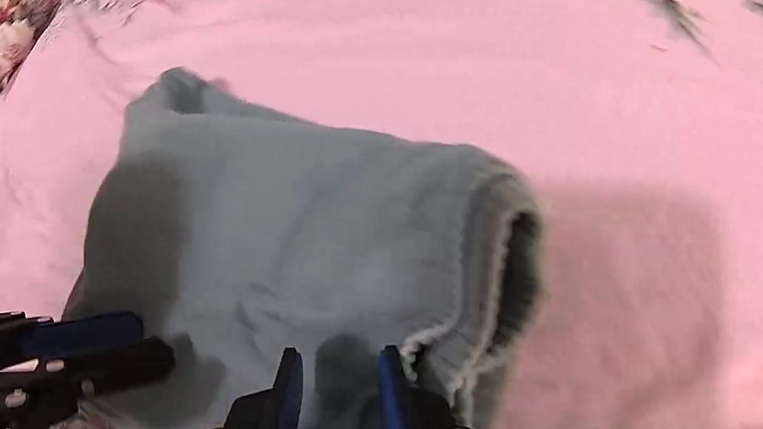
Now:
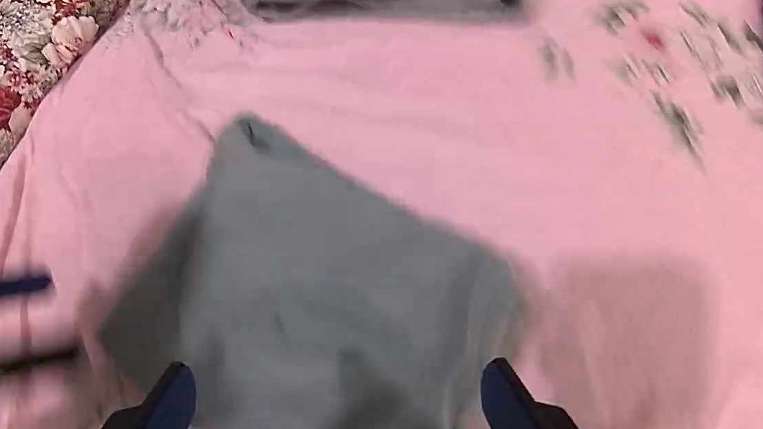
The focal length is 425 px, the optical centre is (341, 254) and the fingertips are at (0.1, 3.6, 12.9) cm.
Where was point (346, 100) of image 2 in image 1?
[289, 37]
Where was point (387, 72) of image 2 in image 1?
out of view
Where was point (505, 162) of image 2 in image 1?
[482, 69]
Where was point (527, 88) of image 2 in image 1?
out of view
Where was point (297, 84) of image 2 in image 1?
[234, 31]
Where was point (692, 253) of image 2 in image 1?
[717, 145]
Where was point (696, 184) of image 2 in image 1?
[703, 69]
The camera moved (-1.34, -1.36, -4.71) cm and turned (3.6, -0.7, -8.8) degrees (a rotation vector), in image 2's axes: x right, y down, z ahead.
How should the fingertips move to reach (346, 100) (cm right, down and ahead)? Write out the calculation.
Same point in image 1: (289, 37)
Lens distortion: too large to triangulate
Depth ≈ 30.5 cm
Right of the camera ≈ 0.4 cm
Down from the camera ≈ -11.6 cm
Offset = (right, down, depth) - fingertips = (0.4, -11.6, 30.5) - (0.1, 3.6, 12.9) = (0.3, -15.2, 17.6) cm
Is that point where the fingertips would close? no
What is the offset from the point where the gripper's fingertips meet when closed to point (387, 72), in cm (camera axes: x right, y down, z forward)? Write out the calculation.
Same point in image 1: out of view, so can't triangulate
Depth ≈ 30.8 cm
Right of the camera ≈ 3.6 cm
Down from the camera ≈ -14.2 cm
Offset = (right, down, depth) - fingertips = (3.6, -14.2, 30.8) - (0.1, 3.6, 12.9) = (3.5, -17.8, 17.9) cm
Is that point where the fingertips would close? no
